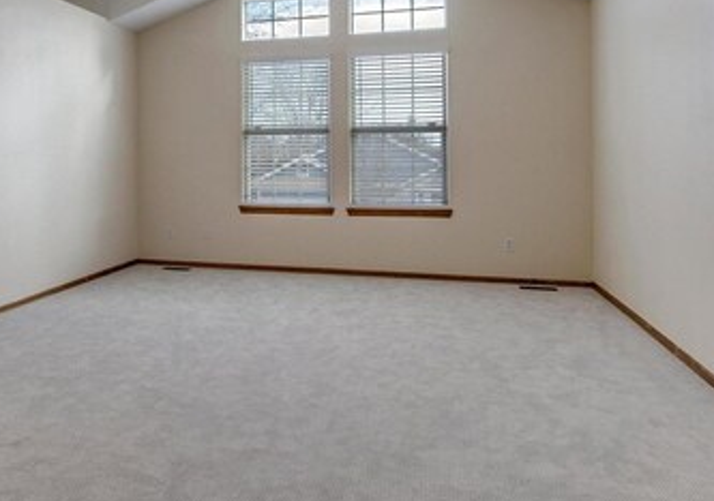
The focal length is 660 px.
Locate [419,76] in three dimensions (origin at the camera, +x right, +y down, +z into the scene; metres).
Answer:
(0.58, -1.69, 6.39)

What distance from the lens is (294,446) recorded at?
269 centimetres

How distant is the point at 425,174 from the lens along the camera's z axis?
6.51 metres

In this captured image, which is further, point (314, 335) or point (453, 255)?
point (453, 255)

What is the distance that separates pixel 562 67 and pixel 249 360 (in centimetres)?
412

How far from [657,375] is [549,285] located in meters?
2.51

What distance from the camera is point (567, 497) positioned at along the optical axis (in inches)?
95.5

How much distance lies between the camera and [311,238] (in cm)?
670

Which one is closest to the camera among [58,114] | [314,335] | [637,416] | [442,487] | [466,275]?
[442,487]

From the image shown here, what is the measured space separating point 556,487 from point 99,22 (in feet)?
18.0

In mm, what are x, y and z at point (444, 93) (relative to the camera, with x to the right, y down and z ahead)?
(807, -1513, 6378)

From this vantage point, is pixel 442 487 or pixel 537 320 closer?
pixel 442 487

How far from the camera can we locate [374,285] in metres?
6.12

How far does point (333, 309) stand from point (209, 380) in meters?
1.82

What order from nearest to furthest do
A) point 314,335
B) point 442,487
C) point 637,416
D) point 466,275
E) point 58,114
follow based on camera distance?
point 442,487, point 637,416, point 314,335, point 58,114, point 466,275

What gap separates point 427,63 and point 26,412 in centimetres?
484

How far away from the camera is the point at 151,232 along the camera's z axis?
275 inches

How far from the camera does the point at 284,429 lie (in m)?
2.85

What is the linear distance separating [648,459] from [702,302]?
1330mm

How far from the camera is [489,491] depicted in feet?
8.00

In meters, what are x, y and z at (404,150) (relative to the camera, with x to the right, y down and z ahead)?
(0.43, -0.98, 6.51)

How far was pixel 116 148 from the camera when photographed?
642cm

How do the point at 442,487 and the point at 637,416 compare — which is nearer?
the point at 442,487
